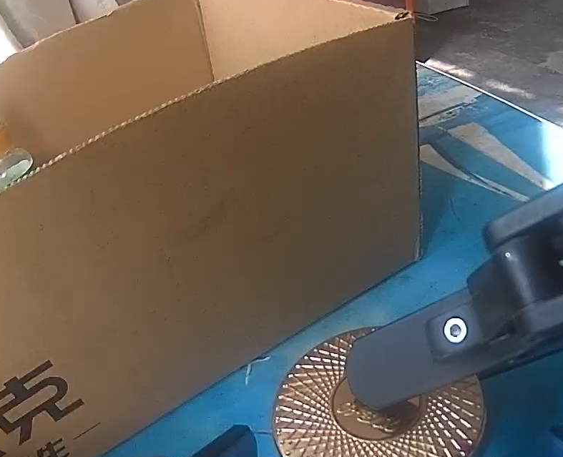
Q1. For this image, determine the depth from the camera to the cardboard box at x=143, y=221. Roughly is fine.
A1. 166 millimeters

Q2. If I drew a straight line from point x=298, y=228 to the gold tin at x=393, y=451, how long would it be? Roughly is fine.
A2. 100 millimeters

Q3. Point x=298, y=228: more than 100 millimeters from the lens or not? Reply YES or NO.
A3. YES

